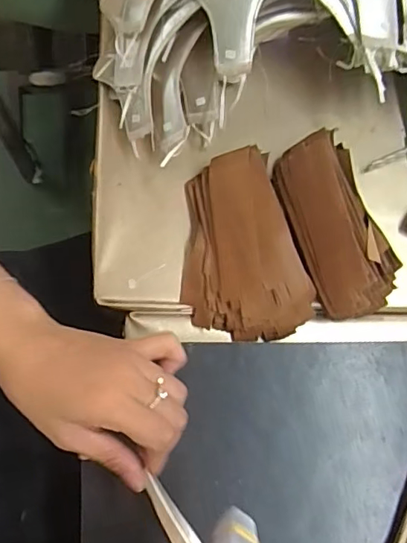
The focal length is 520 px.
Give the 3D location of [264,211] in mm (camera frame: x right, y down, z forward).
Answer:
(44, -42, 387)

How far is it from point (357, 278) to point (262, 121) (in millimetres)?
163

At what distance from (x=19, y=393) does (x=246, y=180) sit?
0.223 meters

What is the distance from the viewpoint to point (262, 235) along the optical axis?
38.3 centimetres

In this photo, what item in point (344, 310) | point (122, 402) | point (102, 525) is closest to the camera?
point (122, 402)

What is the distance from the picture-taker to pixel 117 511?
352mm

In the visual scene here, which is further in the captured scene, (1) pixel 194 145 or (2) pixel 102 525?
(1) pixel 194 145

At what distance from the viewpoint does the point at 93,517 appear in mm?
345

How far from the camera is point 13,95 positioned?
1126 millimetres

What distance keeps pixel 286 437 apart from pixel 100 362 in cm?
15.1

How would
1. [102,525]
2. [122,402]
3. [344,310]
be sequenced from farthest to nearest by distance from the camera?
[344,310]
[102,525]
[122,402]

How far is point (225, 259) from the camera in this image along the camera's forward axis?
0.391 metres

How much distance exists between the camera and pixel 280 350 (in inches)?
15.23

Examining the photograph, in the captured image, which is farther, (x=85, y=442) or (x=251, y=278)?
(x=251, y=278)

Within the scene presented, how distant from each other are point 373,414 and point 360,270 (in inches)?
4.18

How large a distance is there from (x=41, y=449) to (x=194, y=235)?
23.7 cm

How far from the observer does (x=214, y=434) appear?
36.3 centimetres

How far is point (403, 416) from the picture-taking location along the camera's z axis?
1.235ft

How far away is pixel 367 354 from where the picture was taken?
0.387 m

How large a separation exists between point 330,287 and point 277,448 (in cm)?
12.6

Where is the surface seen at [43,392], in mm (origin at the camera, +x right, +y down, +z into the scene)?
(-95, 72, 299)

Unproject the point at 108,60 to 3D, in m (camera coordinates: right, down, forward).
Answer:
(-0.076, -0.166, 0.432)
